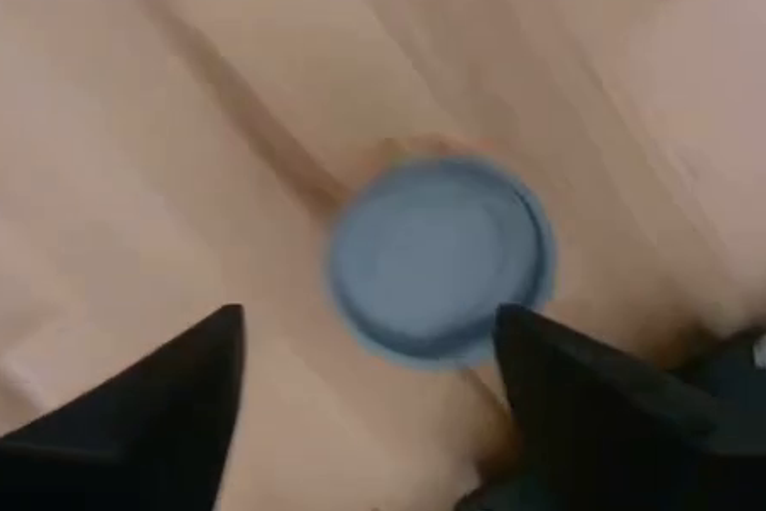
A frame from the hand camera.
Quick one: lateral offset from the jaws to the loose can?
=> Maybe 0.9 in right.
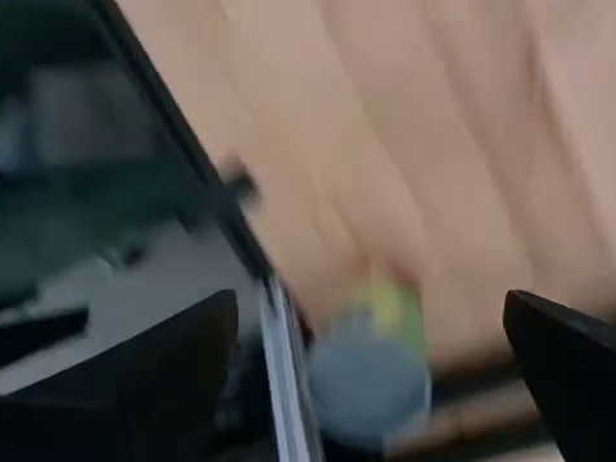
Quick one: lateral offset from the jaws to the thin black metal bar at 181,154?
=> Maybe 4.4 in left.
